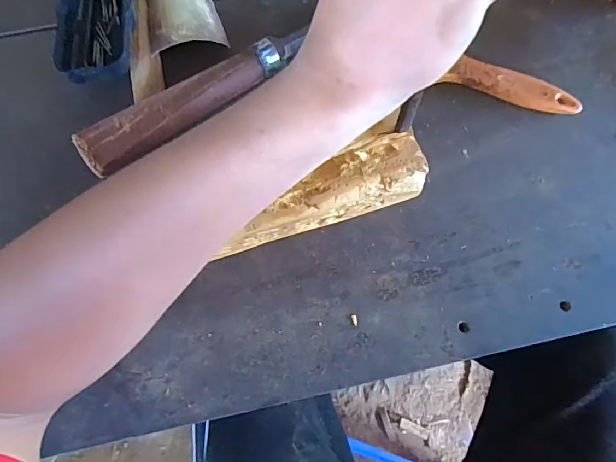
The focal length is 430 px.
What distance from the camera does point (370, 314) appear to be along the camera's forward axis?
0.285m

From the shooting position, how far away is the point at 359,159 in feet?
0.892

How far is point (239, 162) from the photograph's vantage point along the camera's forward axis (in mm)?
172

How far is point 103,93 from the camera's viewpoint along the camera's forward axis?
0.327 m

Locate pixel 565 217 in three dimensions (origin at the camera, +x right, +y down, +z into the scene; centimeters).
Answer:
(18.3, -1.0, 30.2)

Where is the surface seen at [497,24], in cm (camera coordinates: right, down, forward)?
(15.7, -17.1, 34.8)

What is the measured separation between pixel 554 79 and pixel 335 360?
0.274m

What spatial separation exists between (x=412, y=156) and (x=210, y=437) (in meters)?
0.324

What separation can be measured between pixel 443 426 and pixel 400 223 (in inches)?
32.16

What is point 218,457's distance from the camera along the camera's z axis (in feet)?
1.317

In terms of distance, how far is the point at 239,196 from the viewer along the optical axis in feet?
0.596

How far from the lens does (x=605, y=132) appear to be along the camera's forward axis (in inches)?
12.57

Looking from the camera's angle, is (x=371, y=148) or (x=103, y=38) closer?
(x=371, y=148)

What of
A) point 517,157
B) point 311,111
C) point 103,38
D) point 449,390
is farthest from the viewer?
point 449,390

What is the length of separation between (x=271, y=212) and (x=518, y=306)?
6.84 inches

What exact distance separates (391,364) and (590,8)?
33.7cm

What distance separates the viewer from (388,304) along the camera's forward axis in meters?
0.287

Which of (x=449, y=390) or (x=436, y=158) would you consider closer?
(x=436, y=158)

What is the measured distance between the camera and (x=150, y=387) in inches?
10.83

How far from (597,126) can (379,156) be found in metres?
0.183

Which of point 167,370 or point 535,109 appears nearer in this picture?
point 167,370

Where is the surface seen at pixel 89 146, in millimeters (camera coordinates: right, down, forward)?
(-149, -58, 294)

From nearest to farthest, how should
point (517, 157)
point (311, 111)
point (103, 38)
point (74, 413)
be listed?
point (311, 111)
point (74, 413)
point (517, 157)
point (103, 38)
